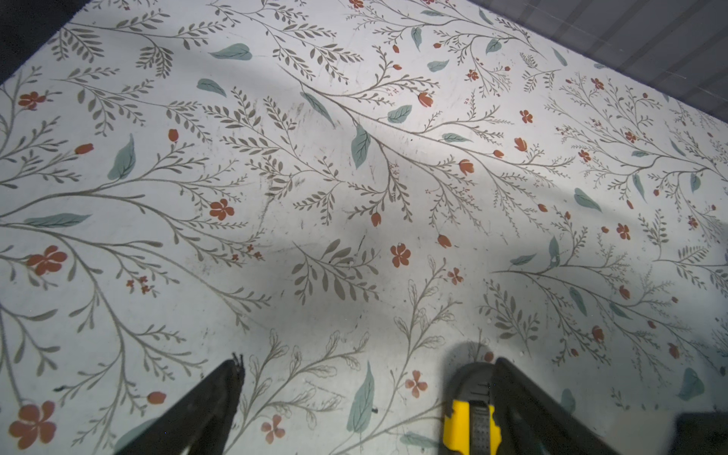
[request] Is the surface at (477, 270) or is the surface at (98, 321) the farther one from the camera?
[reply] The surface at (477, 270)
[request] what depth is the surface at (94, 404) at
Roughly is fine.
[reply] Roughly 13 centimeters
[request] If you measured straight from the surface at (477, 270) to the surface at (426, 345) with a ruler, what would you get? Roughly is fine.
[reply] Roughly 7 centimeters
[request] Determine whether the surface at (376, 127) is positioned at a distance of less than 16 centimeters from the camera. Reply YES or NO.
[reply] NO
